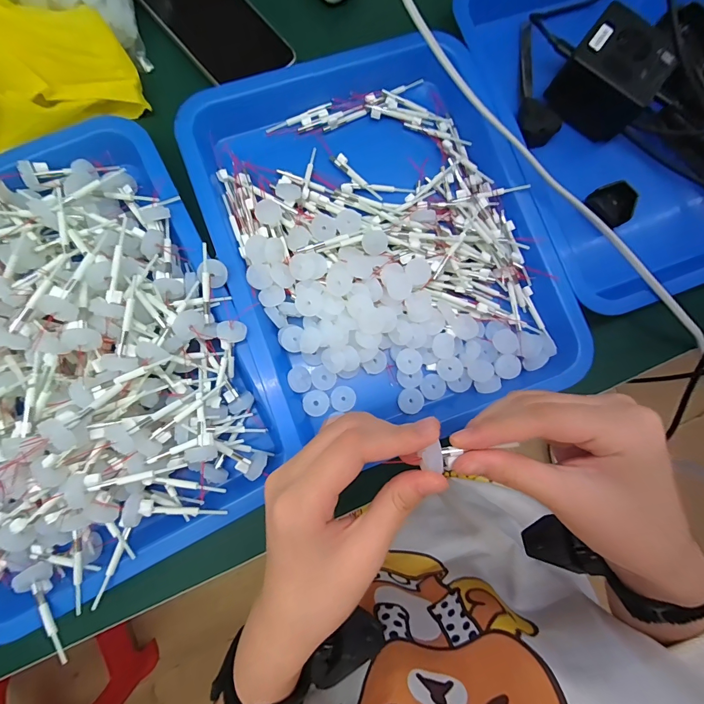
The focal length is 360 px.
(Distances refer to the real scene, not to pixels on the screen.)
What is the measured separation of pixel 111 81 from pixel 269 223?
17.9 cm

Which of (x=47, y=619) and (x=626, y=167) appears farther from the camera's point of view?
(x=626, y=167)

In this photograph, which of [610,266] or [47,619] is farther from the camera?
[610,266]

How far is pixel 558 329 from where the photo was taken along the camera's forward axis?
1.002 feet

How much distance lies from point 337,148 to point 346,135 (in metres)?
0.015

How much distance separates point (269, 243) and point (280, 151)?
10.1 centimetres

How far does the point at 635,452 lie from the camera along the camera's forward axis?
160 millimetres

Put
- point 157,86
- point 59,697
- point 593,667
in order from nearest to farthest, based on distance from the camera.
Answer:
point 593,667
point 157,86
point 59,697

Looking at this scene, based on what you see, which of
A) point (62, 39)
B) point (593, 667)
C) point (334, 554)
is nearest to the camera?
point (334, 554)

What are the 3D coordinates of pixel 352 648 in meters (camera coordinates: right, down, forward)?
(0.000, 0.192, 0.234)

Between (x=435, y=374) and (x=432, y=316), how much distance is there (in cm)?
4.9

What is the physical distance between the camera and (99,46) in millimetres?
291

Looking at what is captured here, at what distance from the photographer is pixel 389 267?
0.291m

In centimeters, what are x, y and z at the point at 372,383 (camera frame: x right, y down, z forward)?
(1.7, 2.7, 30.5)

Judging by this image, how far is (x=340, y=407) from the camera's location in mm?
298

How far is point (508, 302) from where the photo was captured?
318 mm

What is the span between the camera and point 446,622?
29.1 centimetres

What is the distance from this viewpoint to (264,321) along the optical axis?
0.933 ft

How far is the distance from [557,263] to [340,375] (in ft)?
0.665

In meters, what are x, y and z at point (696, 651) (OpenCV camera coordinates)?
(0.227, 0.197, 0.238)

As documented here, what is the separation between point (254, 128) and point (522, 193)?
9.43 inches

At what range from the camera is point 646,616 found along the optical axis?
0.229 meters

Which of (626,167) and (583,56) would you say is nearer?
(583,56)
